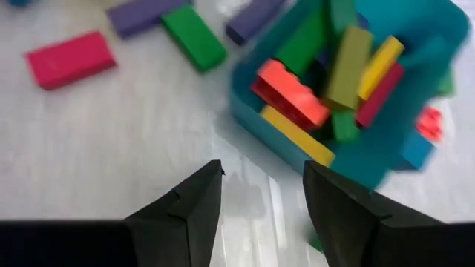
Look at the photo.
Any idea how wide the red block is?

around 3.2 cm

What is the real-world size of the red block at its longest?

around 5.9 cm

